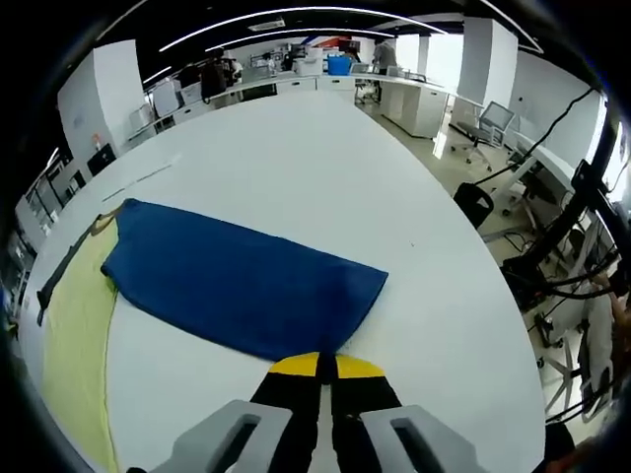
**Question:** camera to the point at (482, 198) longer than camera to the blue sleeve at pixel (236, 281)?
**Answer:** yes

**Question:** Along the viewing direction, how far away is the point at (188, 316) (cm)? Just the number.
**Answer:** 14.4

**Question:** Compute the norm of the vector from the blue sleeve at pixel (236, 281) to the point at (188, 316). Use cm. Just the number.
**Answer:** 5.3

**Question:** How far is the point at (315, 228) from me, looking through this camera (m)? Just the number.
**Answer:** 0.199

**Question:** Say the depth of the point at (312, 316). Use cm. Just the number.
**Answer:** 14.4

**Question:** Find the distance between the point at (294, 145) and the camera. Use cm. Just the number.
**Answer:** 31.7

